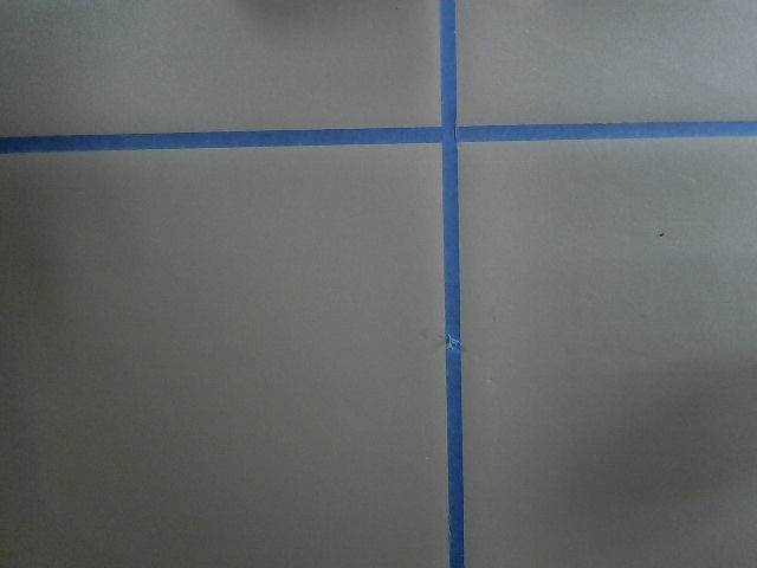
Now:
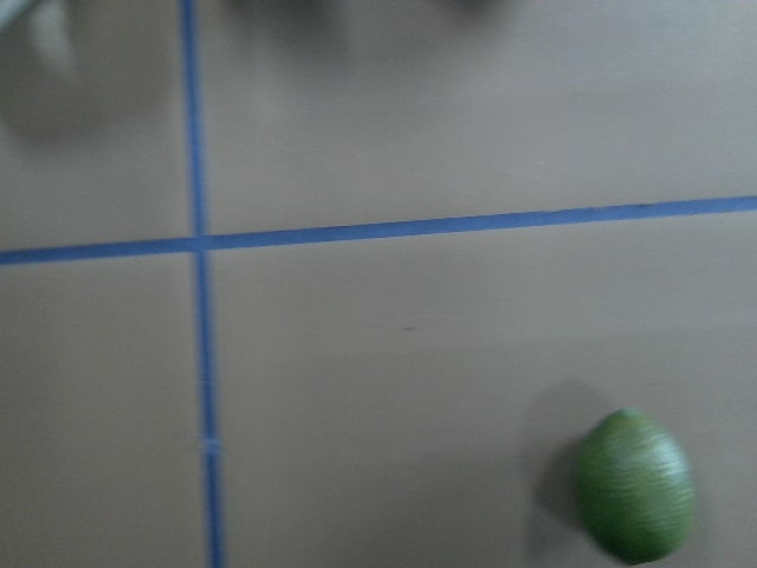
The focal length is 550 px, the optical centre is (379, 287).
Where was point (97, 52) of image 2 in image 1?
out of view
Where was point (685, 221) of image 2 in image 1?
out of view
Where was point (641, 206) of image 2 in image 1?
out of view
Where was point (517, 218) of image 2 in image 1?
out of view
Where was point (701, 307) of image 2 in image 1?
out of view
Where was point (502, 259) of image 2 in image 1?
out of view
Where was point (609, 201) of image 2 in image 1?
out of view
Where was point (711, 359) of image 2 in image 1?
out of view
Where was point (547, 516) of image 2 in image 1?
out of view
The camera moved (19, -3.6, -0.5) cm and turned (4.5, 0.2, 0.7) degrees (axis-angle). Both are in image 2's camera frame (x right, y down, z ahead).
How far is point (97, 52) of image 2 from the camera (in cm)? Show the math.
Same point in image 1: out of view, so can't triangulate
Estimated depth: about 36.1 cm
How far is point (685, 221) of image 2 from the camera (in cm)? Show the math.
Same point in image 1: out of view, so can't triangulate
Estimated depth: about 36.9 cm
